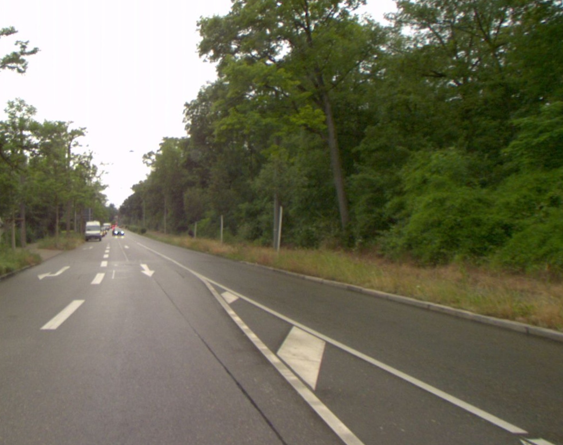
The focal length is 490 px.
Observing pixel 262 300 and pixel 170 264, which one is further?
pixel 170 264

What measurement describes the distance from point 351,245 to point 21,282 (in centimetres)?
1996

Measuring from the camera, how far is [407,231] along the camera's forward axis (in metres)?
20.9

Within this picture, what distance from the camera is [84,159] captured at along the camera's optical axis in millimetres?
46383

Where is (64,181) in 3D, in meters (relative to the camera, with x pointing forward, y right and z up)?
(36.53, -17.40, 3.41)

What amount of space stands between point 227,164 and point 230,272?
3632 cm

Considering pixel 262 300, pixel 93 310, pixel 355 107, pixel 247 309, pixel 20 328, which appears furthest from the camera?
pixel 355 107

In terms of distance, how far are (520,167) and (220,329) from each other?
20256 millimetres

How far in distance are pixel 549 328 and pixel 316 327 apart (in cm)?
332

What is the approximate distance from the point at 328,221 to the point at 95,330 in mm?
23290

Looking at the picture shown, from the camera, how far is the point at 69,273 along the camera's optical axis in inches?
639

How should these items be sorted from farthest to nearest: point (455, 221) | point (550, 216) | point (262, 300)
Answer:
1. point (455, 221)
2. point (550, 216)
3. point (262, 300)

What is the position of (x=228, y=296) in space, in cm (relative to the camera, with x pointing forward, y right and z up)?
(1184, -135, -176)

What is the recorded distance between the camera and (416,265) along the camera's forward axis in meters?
20.7

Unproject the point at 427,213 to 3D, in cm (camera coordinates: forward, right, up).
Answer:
(2032, 481, 31)

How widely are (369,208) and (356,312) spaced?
1576 centimetres

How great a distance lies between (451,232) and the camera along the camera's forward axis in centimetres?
1992

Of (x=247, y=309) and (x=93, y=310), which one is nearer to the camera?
(x=93, y=310)

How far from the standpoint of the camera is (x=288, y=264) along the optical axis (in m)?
17.8

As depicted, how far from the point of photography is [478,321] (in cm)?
996

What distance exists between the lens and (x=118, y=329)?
755cm

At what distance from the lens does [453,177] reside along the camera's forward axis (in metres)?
21.2
